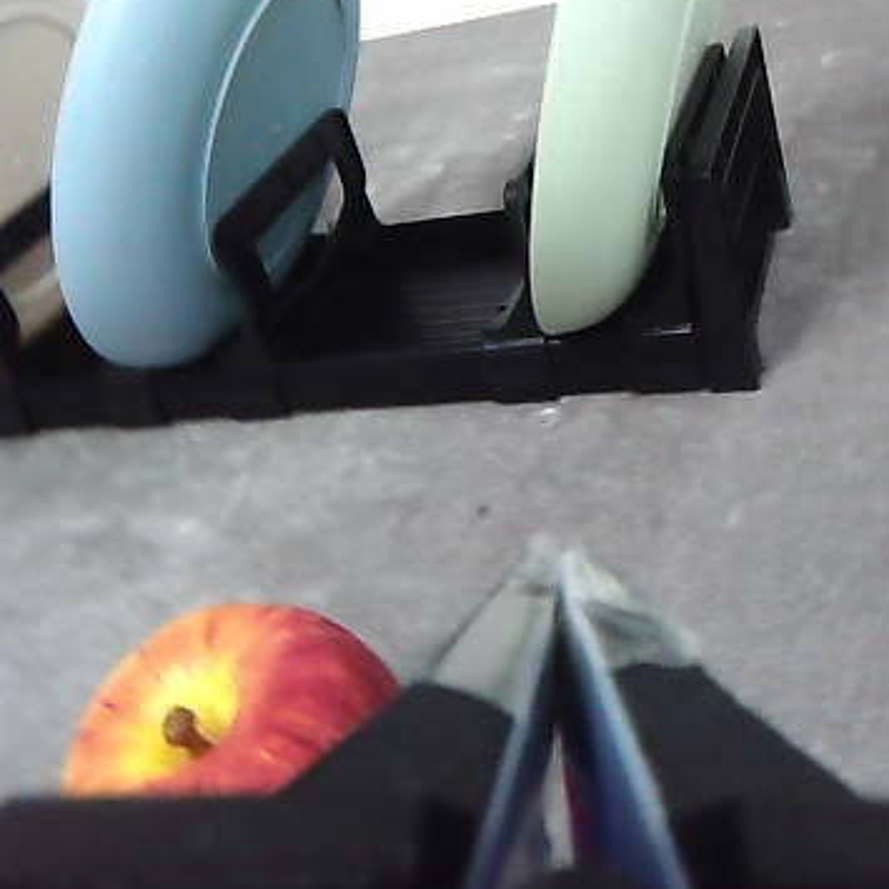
Input: To get the light blue plate at <216, 48> out of the picture by the shortest sideways route, do I slide it right or left?
Output: left
Input: From the wrist camera's view, which side of the apple faces toward the gripper: left or right?
Output: right
Input: Would the centre of the photo get closer to the light blue plate at <216, 48> if the light blue plate at <216, 48> were nudged slightly leftward?
Output: no
Input: Would a sideways shift to the camera's left take the gripper toward or away from the apple?
Output: toward
